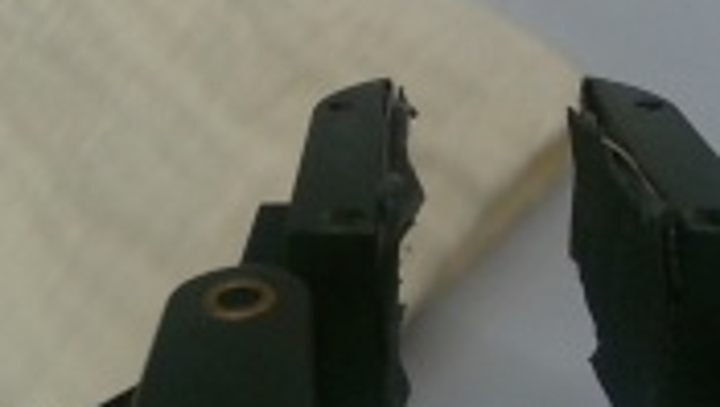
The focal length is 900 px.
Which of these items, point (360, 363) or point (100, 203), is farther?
point (100, 203)

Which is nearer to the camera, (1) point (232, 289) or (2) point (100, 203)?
(1) point (232, 289)

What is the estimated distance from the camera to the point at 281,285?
0.07 m

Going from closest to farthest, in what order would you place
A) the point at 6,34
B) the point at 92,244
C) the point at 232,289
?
the point at 232,289
the point at 92,244
the point at 6,34

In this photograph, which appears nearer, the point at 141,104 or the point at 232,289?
the point at 232,289

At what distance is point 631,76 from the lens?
0.17 meters

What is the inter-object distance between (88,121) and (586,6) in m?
0.10

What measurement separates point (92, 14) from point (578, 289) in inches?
4.71

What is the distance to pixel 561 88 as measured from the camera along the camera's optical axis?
0.559ft

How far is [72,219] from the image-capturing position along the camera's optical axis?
0.575 feet

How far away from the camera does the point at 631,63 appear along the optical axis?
172 mm

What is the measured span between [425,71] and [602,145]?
88 millimetres

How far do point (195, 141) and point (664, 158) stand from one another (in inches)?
4.45

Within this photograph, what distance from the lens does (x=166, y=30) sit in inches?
7.55

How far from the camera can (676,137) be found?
0.286ft

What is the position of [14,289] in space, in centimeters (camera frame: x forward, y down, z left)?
(17.0, 1.5, 6.3)

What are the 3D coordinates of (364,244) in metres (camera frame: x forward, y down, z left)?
(0.076, 0.003, 0.000)

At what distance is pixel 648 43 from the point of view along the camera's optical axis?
17.4cm

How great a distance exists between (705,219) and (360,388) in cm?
3.2

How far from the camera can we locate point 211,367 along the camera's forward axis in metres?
0.07

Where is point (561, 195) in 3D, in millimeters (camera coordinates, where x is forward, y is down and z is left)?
(163, -2, -37)

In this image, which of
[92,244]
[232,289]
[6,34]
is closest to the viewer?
[232,289]

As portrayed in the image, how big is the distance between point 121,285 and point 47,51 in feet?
0.20
